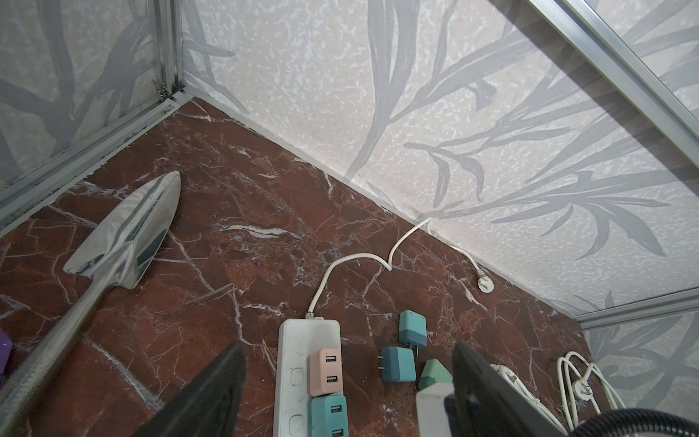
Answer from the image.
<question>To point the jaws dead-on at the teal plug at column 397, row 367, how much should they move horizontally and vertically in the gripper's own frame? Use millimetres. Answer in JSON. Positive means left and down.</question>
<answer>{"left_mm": -71, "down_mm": 255}</answer>
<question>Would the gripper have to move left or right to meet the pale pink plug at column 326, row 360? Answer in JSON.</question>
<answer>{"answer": "left"}</answer>
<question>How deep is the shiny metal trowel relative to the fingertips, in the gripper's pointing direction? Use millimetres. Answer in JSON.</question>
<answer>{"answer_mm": 166}</answer>
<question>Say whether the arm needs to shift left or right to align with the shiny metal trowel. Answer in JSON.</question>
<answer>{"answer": "left"}</answer>
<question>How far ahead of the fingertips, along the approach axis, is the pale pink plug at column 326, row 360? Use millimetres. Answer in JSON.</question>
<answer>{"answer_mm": 112}</answer>
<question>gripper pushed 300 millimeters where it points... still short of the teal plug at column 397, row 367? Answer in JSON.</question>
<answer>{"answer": false}</answer>
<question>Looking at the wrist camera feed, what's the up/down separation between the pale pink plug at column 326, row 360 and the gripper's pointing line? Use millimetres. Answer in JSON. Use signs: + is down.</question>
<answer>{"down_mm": 165}</answer>
